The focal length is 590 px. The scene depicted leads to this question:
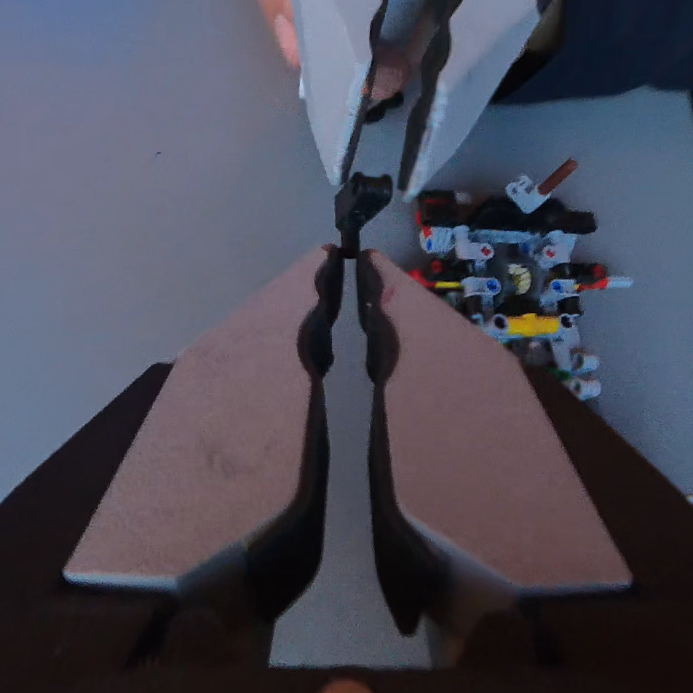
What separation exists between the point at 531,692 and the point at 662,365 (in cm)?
27.4

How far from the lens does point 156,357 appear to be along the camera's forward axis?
223mm

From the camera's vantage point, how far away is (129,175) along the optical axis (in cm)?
24.0

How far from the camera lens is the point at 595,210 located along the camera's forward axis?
30.7 centimetres

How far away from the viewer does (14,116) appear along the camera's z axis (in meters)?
0.234

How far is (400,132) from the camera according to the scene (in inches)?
11.14

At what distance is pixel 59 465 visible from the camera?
8.0 centimetres

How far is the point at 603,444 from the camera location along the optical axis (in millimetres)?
82

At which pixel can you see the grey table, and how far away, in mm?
[107, 65], 252 mm

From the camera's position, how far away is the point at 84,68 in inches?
9.77

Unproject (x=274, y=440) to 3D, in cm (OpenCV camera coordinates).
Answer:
(-1.0, 1.2, 8.3)

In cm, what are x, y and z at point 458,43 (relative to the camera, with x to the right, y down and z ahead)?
(2.7, -7.4, 13.7)
